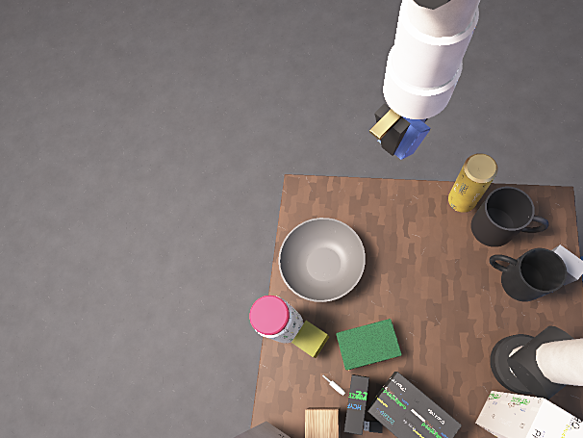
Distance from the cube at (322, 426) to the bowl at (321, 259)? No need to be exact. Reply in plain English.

A straight line from the bowl at (321, 259) to the cube at (322, 426) would be 287 millimetres long.

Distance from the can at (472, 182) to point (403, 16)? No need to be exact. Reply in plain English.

A straight line from point (403, 16) to the can at (472, 182) would be 378 millimetres long.

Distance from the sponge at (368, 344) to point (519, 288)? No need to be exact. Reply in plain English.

A straight line from point (519, 288) to the sponge at (368, 344) would be 262 millimetres long.

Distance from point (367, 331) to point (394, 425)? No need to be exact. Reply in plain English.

A straight line from point (394, 425) to point (367, 331) would be 151 millimetres long.

